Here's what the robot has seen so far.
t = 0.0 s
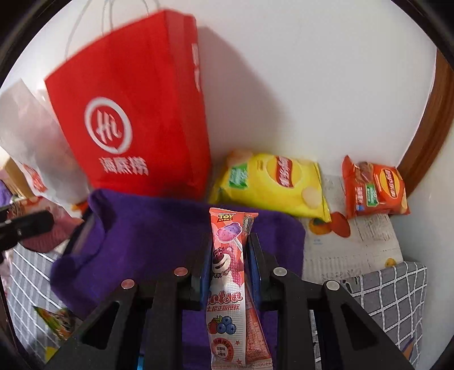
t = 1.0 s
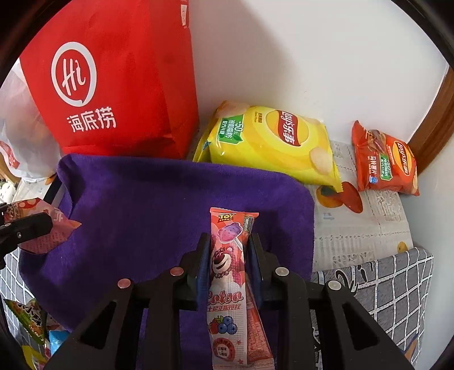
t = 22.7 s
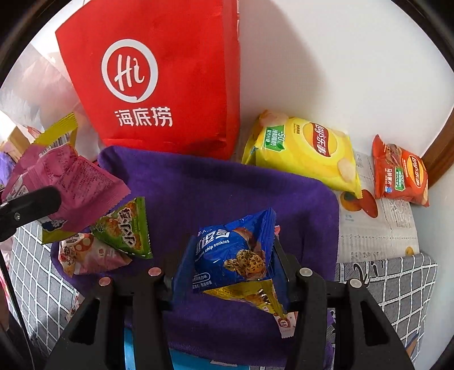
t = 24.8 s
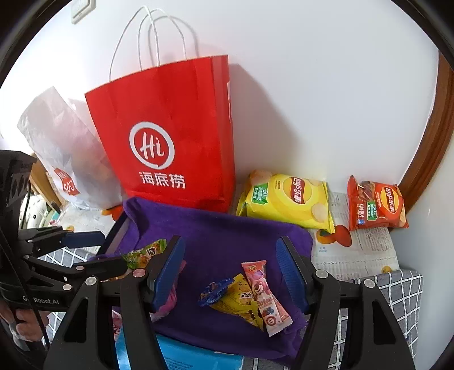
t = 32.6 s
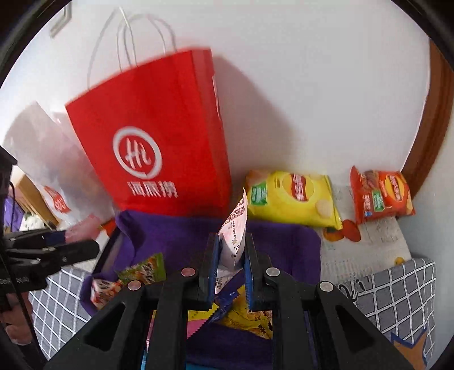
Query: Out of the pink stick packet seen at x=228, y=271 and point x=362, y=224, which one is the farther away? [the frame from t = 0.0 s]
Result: I think point x=362, y=224.
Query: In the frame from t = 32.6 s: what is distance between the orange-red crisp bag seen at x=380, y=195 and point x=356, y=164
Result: ~0.087 meters
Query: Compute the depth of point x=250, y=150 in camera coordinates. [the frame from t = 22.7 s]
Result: 0.223 meters from the camera.
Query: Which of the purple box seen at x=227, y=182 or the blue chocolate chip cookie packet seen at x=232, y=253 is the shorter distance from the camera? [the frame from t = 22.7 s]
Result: The blue chocolate chip cookie packet.
